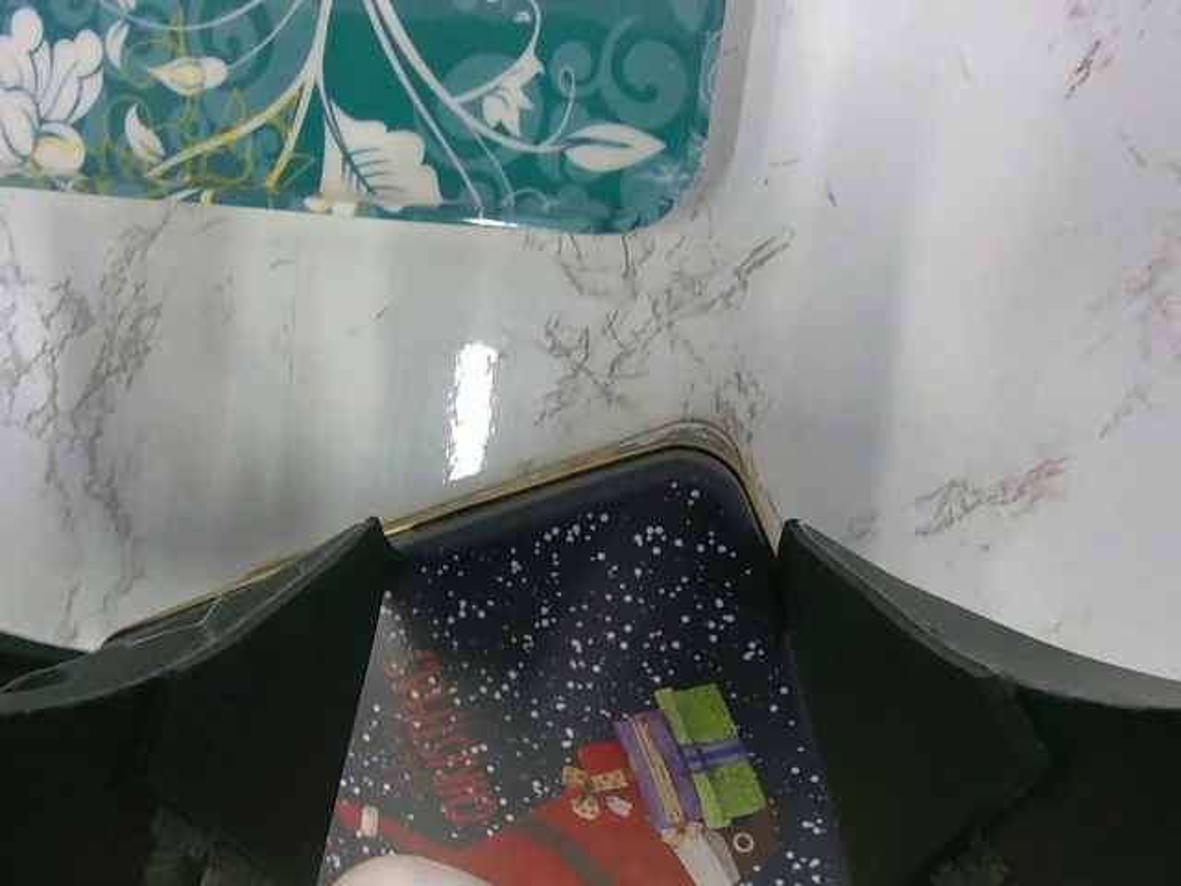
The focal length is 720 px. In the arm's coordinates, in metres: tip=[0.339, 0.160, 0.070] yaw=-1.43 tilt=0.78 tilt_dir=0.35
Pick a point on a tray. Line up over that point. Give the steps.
Tray: at (477, 111)
Where the gripper would land: (580, 542)
Error right in the picture ≈ -0.038 m
Error up in the picture ≈ 0.106 m
Picture right, in the arm's axes = (cos(yaw), sin(yaw)) = (cos(-1.43), sin(-1.43)) = (0.140, -0.990)
Picture up, in the arm's axes = (-sin(yaw), cos(yaw)) = (0.990, 0.140)
Move = error right × picture right + error up × picture up = -0.038 × (0.140, -0.990) + 0.106 × (0.990, 0.140) = (0.100, 0.052) m
Target = tip + move = (0.339, 0.160) + (0.100, 0.052) = (0.439, 0.212) m
Length of the move = √(0.100² + 0.052²) = 0.113 m
Already lined up (within 0.02 m)? 0.113 ≥ 0.02, so no
